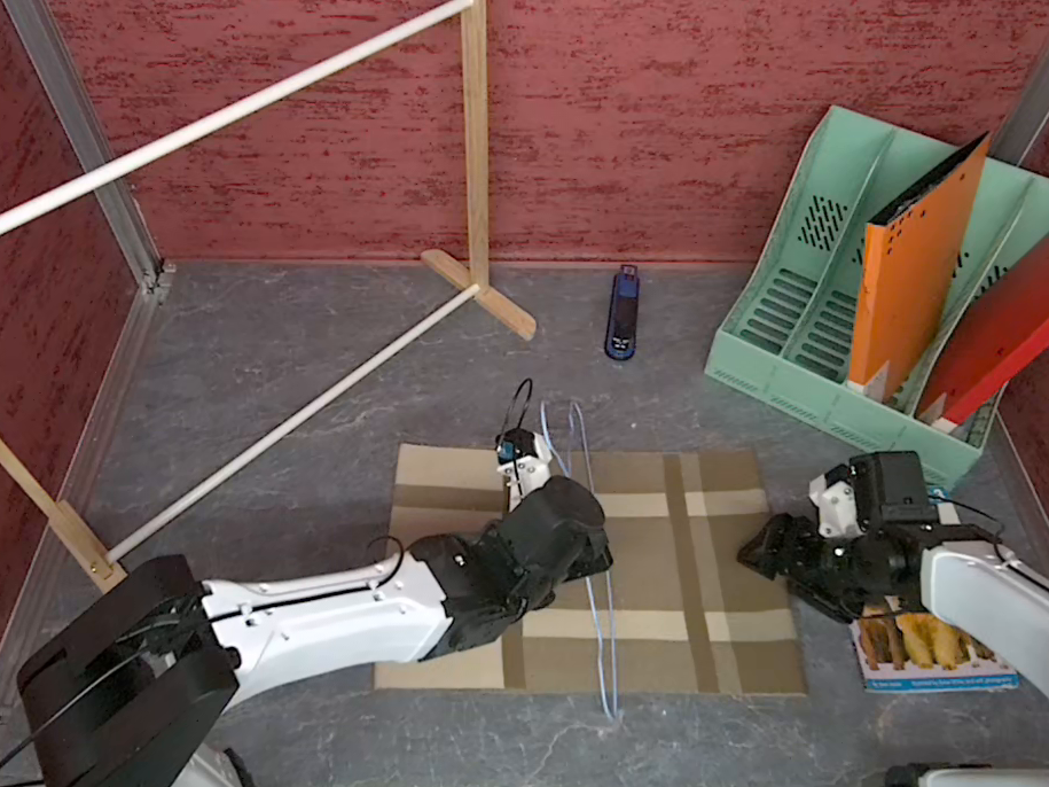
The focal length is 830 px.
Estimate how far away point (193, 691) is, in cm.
42.9
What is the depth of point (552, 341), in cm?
114.8
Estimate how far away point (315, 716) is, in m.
0.83
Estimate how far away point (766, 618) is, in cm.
88.9
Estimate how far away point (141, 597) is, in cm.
46.4
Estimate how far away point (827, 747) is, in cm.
82.4
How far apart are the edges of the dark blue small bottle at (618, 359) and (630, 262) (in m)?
0.15
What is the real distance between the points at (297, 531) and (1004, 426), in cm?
93.5
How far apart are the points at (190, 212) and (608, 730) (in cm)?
88.0
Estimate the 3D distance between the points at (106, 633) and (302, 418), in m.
0.58
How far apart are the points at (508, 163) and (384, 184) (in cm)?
17.6
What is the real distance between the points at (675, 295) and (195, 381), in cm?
67.5
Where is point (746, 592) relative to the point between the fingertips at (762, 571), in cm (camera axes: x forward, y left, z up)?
-2.2, 2.4, -1.6
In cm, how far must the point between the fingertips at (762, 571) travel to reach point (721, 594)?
5.3
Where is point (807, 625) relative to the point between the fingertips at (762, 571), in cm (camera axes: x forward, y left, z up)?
-1.8, -4.3, -5.3
